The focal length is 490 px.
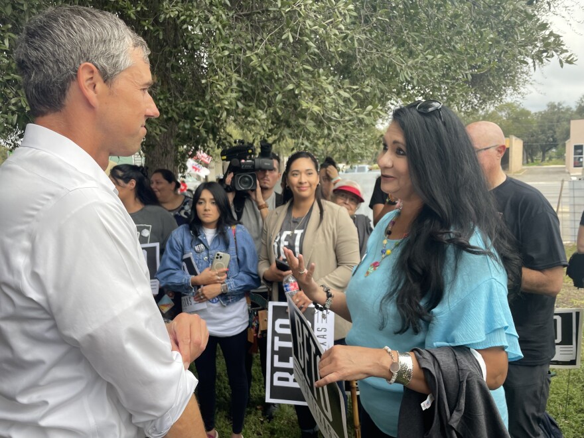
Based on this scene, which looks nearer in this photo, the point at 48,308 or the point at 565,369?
the point at 48,308

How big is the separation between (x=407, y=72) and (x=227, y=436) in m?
3.86

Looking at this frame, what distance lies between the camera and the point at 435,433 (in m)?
1.46

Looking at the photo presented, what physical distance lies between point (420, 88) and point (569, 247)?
731cm

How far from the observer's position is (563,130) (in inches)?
1373

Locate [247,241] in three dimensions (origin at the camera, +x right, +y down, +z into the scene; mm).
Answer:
(-346, 179, 3844)

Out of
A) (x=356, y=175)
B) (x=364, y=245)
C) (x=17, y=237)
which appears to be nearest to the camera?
(x=17, y=237)

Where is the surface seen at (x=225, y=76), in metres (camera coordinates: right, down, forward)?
(-0.60, -1.27, 4.39)

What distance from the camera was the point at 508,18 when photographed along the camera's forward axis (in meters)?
5.64

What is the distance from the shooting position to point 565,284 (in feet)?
27.2

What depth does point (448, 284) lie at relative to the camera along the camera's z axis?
1.56 metres

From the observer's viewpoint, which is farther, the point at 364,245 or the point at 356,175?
the point at 356,175

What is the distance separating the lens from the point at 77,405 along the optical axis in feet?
3.70

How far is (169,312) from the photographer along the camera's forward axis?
424 cm

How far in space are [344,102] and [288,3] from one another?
122 cm

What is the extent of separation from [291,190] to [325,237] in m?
0.56

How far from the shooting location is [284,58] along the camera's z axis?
15.7 ft

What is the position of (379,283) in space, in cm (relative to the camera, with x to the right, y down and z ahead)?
(32, 23, 177)

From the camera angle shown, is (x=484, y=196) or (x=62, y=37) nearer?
(x=62, y=37)

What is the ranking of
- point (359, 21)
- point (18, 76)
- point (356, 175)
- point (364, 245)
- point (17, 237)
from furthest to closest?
point (356, 175) > point (359, 21) > point (364, 245) > point (18, 76) > point (17, 237)

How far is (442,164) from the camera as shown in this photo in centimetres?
167

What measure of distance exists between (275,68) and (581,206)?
365 inches

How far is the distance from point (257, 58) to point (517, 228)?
2.71 meters
